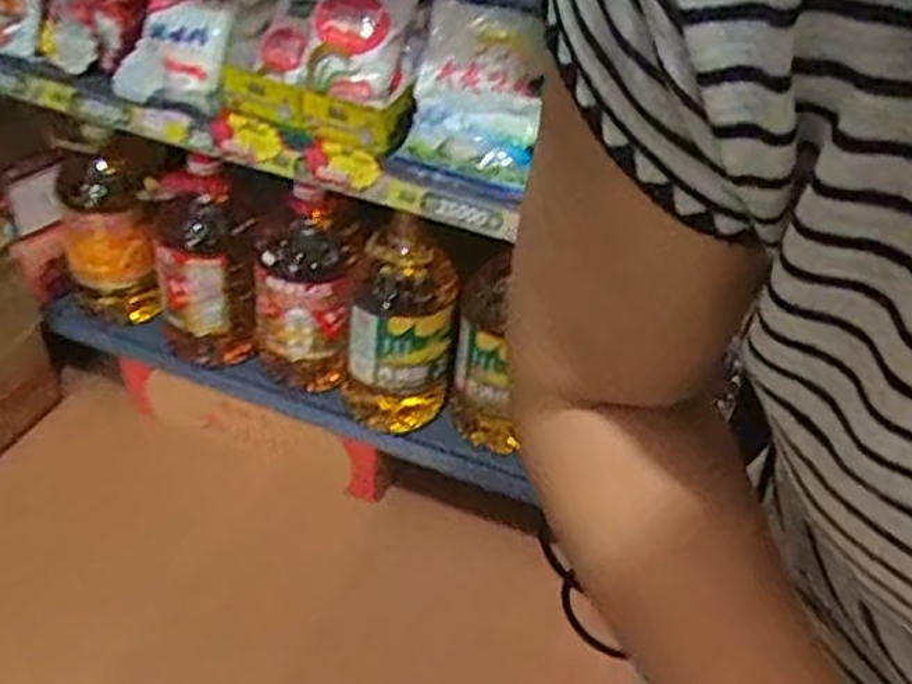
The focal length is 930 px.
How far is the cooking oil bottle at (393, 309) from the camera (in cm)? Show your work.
Edges: (411, 215), (392, 433)
Actual size ~ 31.2 cm
Size in the image = sqrt((411 - 392)**2 + (433 - 215)**2) = 219 px
Distance = focal length * actual size / size in the image = 930 * 31.2 / 219 = 132.5 cm
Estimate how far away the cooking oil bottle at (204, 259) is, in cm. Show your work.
Edges: (204, 155), (204, 365)
Actual size ~ 31.9 cm
Size in the image = 365 - 155 = 210 px
Distance = focal length * actual size / size in the image = 930 * 31.9 / 210 = 141.3 cm
